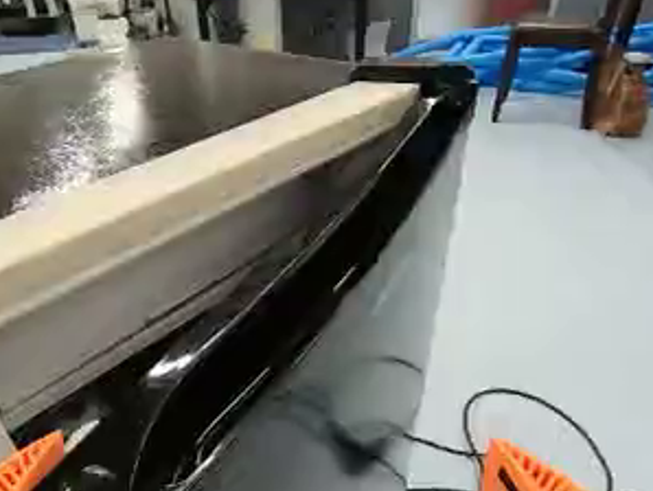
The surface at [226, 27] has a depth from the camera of 340 centimetres.
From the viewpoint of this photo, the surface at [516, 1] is 363 centimetres away.
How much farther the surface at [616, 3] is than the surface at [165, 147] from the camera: 242 centimetres.
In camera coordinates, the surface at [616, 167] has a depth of 245 centimetres.
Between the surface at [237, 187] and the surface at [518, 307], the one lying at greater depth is the surface at [518, 307].
